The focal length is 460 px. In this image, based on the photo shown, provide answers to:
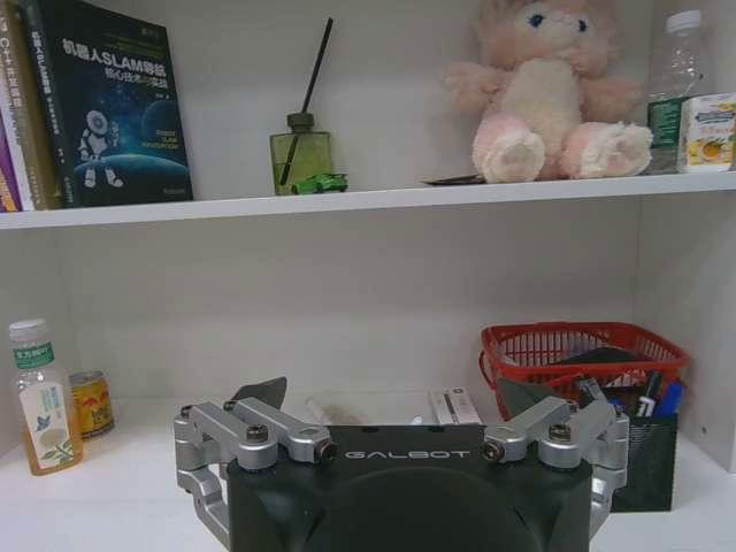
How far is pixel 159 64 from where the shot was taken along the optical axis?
2.058 ft

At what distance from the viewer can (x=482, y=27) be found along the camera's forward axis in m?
0.589

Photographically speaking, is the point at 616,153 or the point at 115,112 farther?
the point at 115,112

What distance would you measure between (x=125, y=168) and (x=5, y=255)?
0.753 feet

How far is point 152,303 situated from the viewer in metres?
0.739

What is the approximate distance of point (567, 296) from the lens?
697 millimetres

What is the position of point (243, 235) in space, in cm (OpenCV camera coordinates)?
(-19.8, -7.5, 70.7)

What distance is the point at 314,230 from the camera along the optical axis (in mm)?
698

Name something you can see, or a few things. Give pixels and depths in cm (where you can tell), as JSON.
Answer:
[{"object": "green diffuser", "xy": [300, 159], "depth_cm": 64.1}, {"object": "small clear water bottle", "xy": [679, 69]}, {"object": "tiny green toy", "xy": [319, 183], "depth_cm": 49.2}]

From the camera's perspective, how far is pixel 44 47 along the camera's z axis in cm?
49.6

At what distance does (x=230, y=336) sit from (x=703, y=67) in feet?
2.350

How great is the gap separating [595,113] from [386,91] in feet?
0.910

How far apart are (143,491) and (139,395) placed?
11.40 inches

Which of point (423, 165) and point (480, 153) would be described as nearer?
point (480, 153)

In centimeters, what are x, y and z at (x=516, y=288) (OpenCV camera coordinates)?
(22.5, 0.8, 69.8)

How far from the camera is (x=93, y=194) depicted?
1.772ft

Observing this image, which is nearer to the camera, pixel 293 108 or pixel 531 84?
pixel 531 84

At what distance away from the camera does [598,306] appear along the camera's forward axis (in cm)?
69.8
